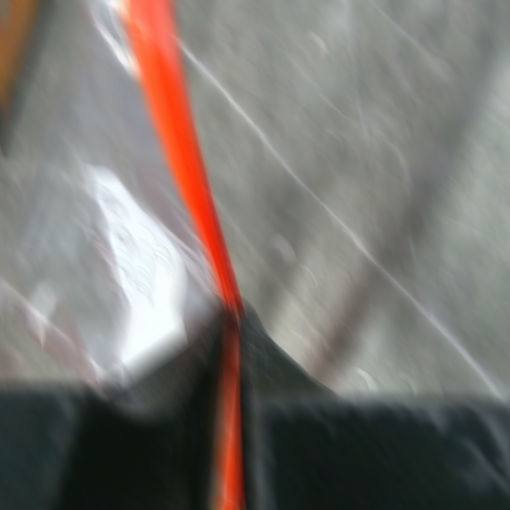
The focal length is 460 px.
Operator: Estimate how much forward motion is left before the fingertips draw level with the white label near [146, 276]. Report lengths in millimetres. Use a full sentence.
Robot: Along the tool axis, the white label near [146, 276] sits beyond the tool tip by 76mm.
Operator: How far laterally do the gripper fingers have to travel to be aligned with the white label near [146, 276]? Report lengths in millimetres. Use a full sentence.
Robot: Lining my fingers up with the white label near [146, 276] takes a sideways move of 54mm to the left.
